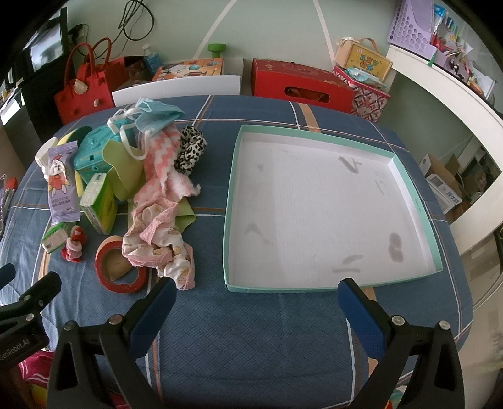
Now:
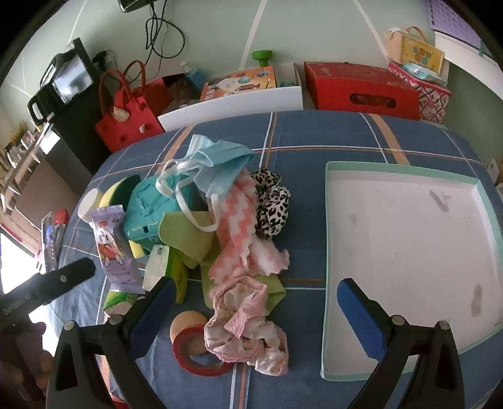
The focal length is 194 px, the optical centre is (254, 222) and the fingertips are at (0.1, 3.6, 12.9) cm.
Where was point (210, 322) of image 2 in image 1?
[129, 232]
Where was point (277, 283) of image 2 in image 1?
[188, 207]
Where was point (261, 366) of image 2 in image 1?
[168, 273]
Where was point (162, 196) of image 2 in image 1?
[109, 134]
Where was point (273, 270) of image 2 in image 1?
[184, 193]
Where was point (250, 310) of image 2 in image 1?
[161, 219]
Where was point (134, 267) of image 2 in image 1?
[74, 197]
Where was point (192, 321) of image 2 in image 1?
[115, 243]
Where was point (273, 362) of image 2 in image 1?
[180, 270]
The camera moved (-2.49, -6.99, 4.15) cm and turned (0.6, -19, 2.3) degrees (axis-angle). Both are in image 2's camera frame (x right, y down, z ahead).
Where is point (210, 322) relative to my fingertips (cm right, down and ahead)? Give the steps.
In image 1: (129, 232)
Lens distortion: too large to triangulate
Estimated depth ≈ 14.5 cm
Right of the camera ≈ -3.7 cm
Down from the camera ≈ 8.5 cm
Offset = (right, down, depth) - fingertips = (-3.7, 8.5, 14.5) - (0.1, 3.6, 12.9) = (-3.8, 4.9, 1.6) cm
Between the fingers? no
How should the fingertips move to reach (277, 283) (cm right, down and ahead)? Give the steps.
In image 1: (188, 207)
Lens distortion: small
With the camera's turn undone = (188, 207) rotated by (-0.6, 19, -2.3) degrees = (254, 211)
Disparity in y = 211 - 283 = -72 px
Pixels from centre = 211 - 222 = -11 px
Depth = (focal length × move down - pixels from centre × move ahead) / disparity = (194 × (-6.99) - (-11) × 4.15) / (-72) = (-1356.06 - (-45.65)) / (-72) = -1310.41 / (-72) = 18.2 cm
Right of the camera ≈ 2.2 cm
Down from the camera ≈ 6.0 cm
Offset = (right, down, depth) - fingertips = (2.2, 6.0, 18.2) - (0.1, 3.6, 12.9) = (2.1, 2.4, 5.3) cm
Between the fingers? no
